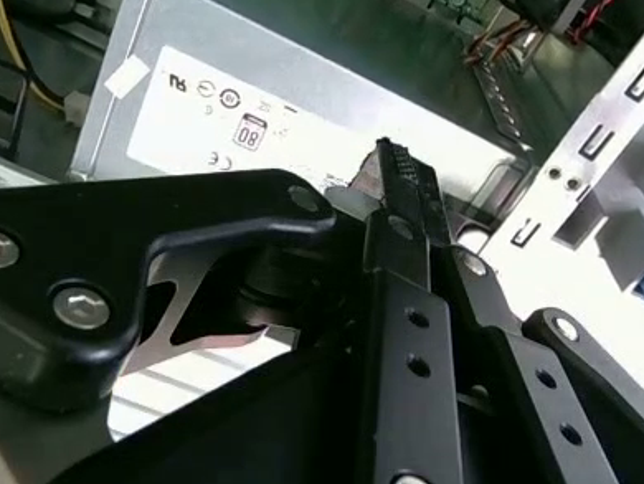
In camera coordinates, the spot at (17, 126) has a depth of 22.5 centimetres.
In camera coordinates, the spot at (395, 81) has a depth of 21.6 centimetres.
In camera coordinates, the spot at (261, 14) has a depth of 20.6 centimetres.
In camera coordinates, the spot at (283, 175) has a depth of 12.2 centimetres.
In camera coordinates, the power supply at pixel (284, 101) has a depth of 21.0 centimetres.
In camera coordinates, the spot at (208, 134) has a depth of 21.8 centimetres.
